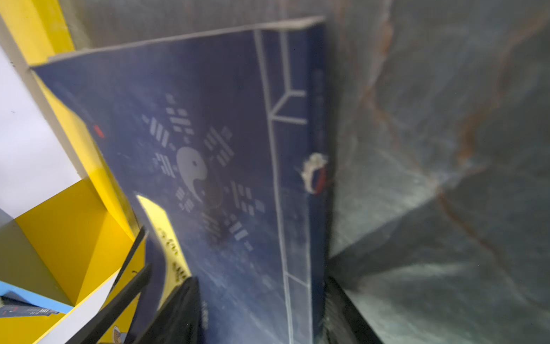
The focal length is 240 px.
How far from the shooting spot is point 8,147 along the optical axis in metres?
0.475

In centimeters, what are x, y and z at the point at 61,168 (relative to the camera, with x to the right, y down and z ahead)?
(-58.5, -1.0, 60.8)

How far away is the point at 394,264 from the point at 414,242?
13mm

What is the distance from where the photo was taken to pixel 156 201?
122 millimetres

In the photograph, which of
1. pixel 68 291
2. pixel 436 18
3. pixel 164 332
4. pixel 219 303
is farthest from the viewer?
pixel 68 291

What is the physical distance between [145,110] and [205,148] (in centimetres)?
2.9

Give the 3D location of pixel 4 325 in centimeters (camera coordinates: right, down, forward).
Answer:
(-41.1, 21.8, 34.8)

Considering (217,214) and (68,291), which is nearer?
(217,214)

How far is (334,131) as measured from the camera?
0.205ft

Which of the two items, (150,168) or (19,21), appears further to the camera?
(19,21)

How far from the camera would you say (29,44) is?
160mm

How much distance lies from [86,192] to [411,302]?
569 mm

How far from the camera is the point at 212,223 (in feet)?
0.324

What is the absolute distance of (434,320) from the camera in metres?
0.080

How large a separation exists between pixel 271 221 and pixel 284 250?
0.034ft

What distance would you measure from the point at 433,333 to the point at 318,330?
38 millimetres

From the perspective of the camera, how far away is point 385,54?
46 mm

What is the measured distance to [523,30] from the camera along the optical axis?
35mm

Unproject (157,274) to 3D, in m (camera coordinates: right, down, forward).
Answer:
(-0.080, 0.064, 0.160)

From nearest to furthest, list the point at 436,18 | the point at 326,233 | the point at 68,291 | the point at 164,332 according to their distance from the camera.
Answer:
the point at 436,18 → the point at 164,332 → the point at 326,233 → the point at 68,291

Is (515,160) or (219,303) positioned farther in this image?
(219,303)

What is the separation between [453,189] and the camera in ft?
0.176

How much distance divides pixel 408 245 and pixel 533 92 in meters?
0.043
